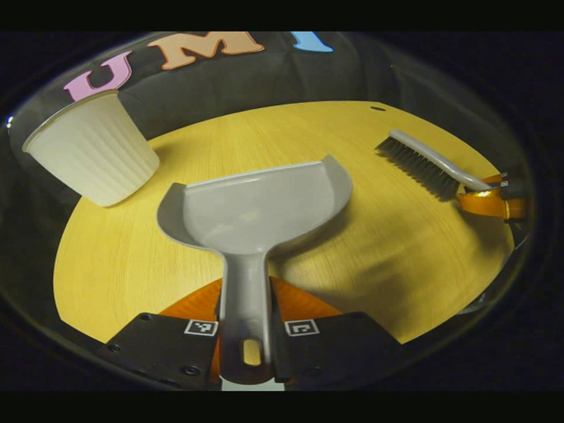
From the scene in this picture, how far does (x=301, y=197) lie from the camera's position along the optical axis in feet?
0.680

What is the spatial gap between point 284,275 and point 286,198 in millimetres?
92

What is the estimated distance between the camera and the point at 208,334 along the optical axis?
0.059 m

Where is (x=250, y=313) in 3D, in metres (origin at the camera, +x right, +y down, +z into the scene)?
(-0.017, 0.072, 0.100)

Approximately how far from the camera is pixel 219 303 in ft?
0.306

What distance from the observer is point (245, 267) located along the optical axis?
0.424 ft

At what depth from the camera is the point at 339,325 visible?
2.71 inches

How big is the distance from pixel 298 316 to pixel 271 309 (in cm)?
1.7

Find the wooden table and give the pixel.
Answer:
(393, 252)

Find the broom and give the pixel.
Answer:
(425, 161)

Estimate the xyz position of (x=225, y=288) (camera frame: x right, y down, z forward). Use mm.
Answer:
(-34, 54, 104)

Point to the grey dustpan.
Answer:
(258,205)

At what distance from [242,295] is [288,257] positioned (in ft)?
0.243

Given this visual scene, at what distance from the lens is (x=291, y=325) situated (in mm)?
70

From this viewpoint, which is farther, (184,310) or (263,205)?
(263,205)

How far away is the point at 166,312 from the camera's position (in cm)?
7.4

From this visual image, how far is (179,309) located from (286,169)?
0.664 feet

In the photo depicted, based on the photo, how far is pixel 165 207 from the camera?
17.6cm

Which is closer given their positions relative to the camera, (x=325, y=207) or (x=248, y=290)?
(x=248, y=290)

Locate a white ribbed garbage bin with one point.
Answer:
(93, 150)

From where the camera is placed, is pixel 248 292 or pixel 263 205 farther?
pixel 263 205
